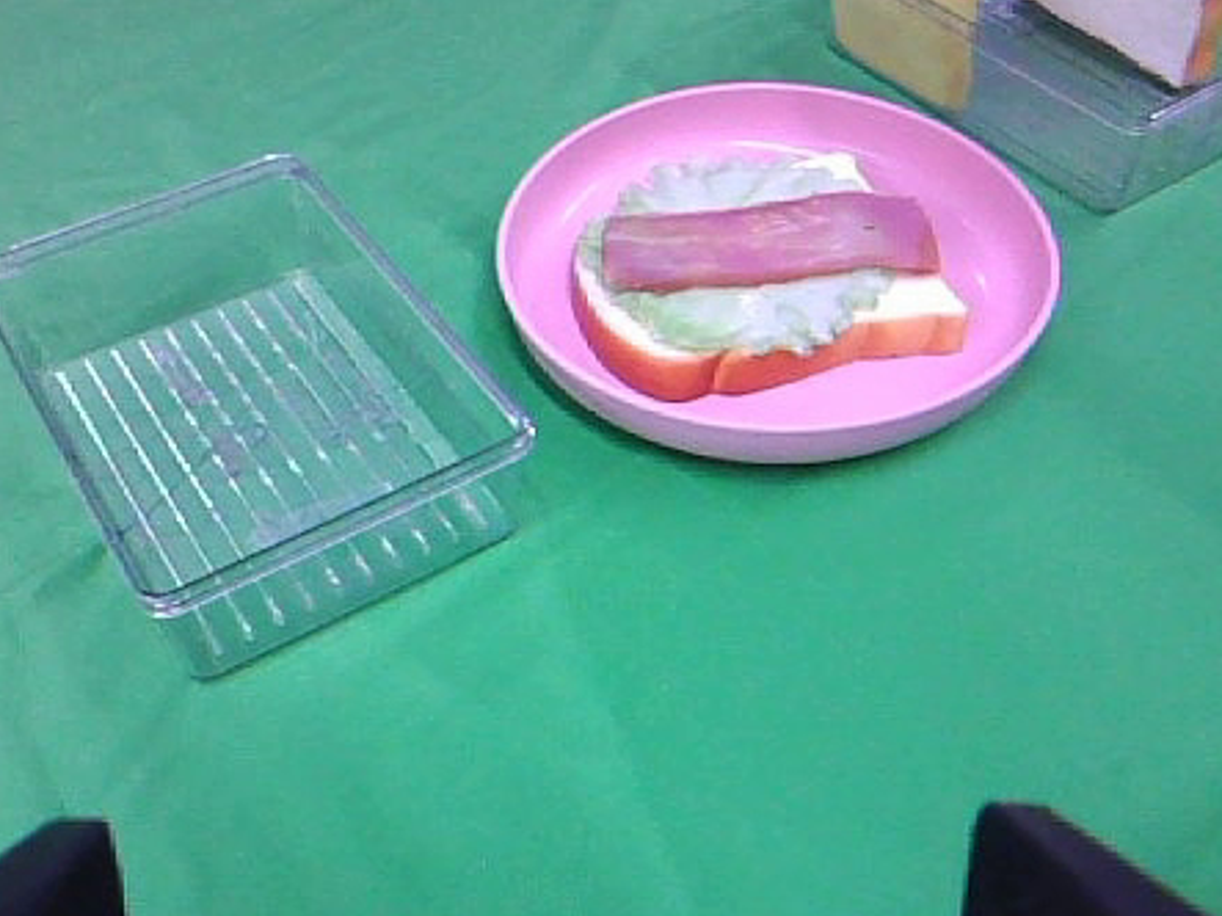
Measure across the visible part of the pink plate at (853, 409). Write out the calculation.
Actual size ≈ 20.7 cm
Edge pixels: (500, 273), (1057, 273)
Apparent size = 1057 - 500 = 557 px
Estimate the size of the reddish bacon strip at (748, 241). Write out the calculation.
Actual size ≈ 12.5 cm
Edge pixels: (602, 253), (930, 228)
Apparent size = sqrt((930 - 602)^2 + (253 - 228)^2) = 329 px
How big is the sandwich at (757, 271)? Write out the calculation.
Actual size ≈ 14.0 cm
Edge pixels: (571, 295), (938, 249)
Apparent size = sqrt((938 - 571)^2 + (295 - 249)^2) = 370 px
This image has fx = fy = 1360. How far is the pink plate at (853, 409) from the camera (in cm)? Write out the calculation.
Depth = focal length * actual size / apparent size = 1360 * 20.7 / 557 = 50.5 cm
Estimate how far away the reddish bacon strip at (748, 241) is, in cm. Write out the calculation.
Depth = focal length * actual size / apparent size = 1360 * 12.5 / 329 = 51.7 cm
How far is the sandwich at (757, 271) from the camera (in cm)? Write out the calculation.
Depth = focal length * actual size / apparent size = 1360 * 14.0 / 370 = 51.5 cm
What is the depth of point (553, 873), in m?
0.389
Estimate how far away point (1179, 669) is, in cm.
42.8
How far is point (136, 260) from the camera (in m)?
0.526
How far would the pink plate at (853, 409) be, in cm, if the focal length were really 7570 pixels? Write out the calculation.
Depth = focal length * actual size / apparent size = 7570 * 20.7 / 557 = 281.3 cm
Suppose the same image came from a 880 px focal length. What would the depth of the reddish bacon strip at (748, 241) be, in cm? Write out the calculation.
Depth = focal length * actual size / apparent size = 880 * 12.5 / 329 = 33.4 cm
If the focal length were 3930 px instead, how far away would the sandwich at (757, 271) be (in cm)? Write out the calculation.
Depth = focal length * actual size / apparent size = 3930 * 14.0 / 370 = 148.7 cm
